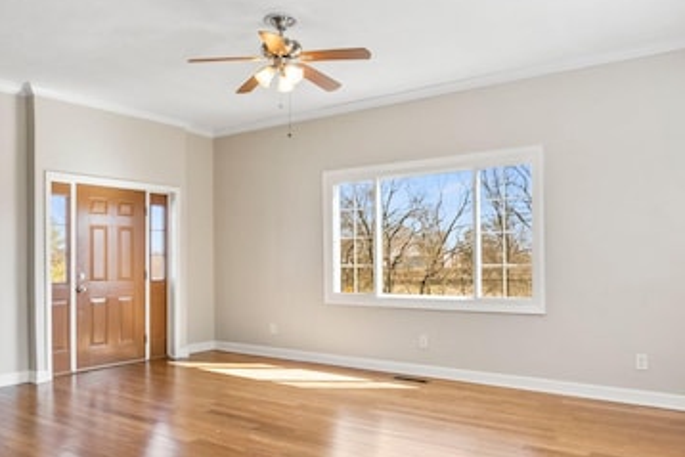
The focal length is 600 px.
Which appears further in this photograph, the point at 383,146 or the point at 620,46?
the point at 383,146

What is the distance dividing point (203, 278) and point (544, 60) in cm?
445

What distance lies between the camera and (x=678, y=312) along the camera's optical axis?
463 cm

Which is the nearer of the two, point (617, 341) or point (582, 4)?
point (582, 4)

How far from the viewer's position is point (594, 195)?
4990mm

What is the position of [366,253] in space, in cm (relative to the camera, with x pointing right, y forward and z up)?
(23, 632, -26)

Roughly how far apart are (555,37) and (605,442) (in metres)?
2.83

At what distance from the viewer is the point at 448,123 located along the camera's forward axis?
18.8 ft

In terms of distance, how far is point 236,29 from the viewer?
13.7 ft

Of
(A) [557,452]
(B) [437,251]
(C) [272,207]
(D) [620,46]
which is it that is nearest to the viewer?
(A) [557,452]

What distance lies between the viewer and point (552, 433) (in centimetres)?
400

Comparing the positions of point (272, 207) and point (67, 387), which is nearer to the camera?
point (67, 387)

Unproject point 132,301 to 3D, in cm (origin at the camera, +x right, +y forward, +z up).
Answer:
(-228, 634, -79)

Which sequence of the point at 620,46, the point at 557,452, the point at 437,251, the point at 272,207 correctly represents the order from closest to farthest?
the point at 557,452 → the point at 620,46 → the point at 437,251 → the point at 272,207

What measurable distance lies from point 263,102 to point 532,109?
2587 mm

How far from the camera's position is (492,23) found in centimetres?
426

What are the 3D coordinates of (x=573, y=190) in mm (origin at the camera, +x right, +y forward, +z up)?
(1874, 5084, 310)

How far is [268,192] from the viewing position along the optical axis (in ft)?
22.8

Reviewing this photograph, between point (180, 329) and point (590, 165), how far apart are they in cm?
453

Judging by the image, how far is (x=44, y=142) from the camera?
5.45 m

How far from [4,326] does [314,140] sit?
3585 millimetres

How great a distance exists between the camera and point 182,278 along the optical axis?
6844 millimetres

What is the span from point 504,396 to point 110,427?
10.0 ft
